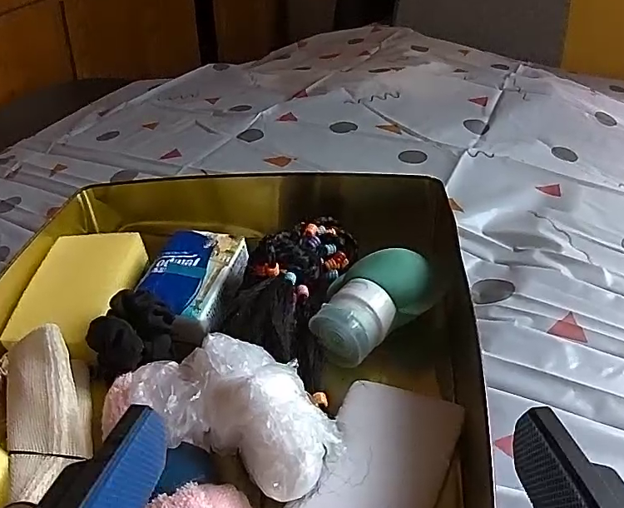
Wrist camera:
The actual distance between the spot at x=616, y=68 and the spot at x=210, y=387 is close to 0.930 m.
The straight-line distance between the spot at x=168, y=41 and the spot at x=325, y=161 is 0.878 m.
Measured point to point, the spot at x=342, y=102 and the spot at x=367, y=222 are 0.281 m apart.
